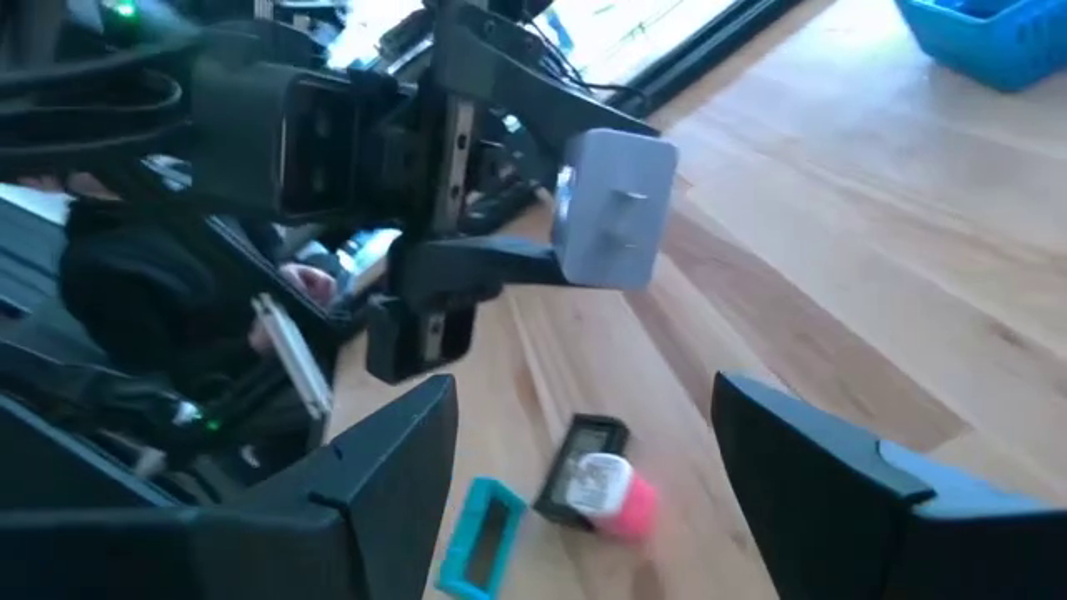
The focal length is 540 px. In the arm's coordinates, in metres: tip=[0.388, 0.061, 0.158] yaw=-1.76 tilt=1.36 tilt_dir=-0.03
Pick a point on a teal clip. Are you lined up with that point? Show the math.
Teal clip: at (479, 537)
Going straight down, the gripper lands: below the image
Error right in the image ≈ -0.155 m
Error up in the image ≈ 0.085 m
Image right, in the arm's axes = (cos(yaw), sin(yaw)) = (cos(-1.76), sin(-1.76)) = (-0.188, -0.982)
Image up, in the arm's axes = (-sin(yaw), cos(yaw)) = (0.982, -0.188)
Move = error right * image right + error up * image up = -0.155 * (-0.188, -0.982) + 0.085 * (0.982, -0.188) = (0.113, 0.136) m
New position = tip + move = (0.388, 0.061) + (0.113, 0.136) = (0.501, 0.197) m
Length of the move = sqrt(0.113^2 + 0.136^2) = 0.177 m
Lined up (within 0.02 m)? 0.177 >= 0.02, so no
